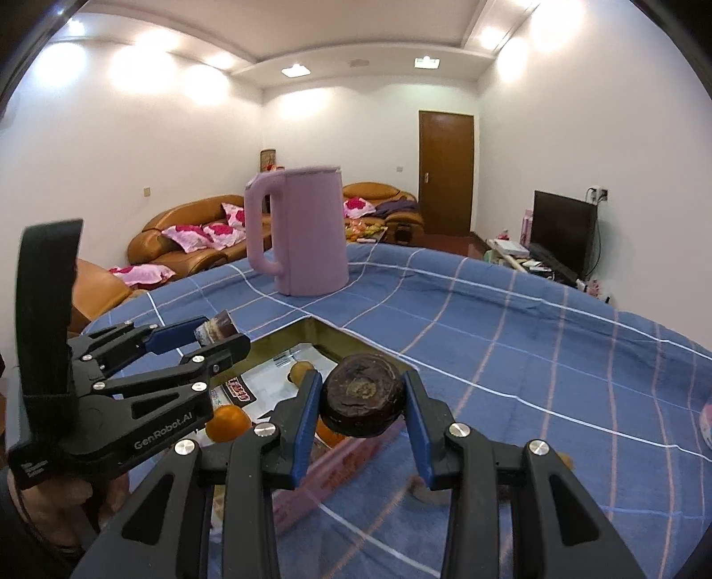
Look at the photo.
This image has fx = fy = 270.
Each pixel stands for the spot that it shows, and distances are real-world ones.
(1) Distance between the spot at pixel (177,396) and the spot at pixel (200,234) please
Solution: 97.6 in
(2) What's the camera's distance to the spot at pixel (200,234)?
Solution: 81.8 in
(3) Taking depth into account, what's the distance between the spot at pixel (255,437) and the spot at pixel (575,424)?
Solution: 11.1 in
(4) is the spot at pixel (177,396) closer than 1.8 in to the camera
(Y/N)
Solution: N
(5) how far between the spot at pixel (159,310) and the spot at pixel (540,317)
Solution: 23.2 in
(6) what is distance of the spot at pixel (540,317) to the camera
Solution: 12.6 in
(7) The spot at pixel (477,190) or the spot at pixel (159,310), which one's closer?
Solution: The spot at pixel (159,310)
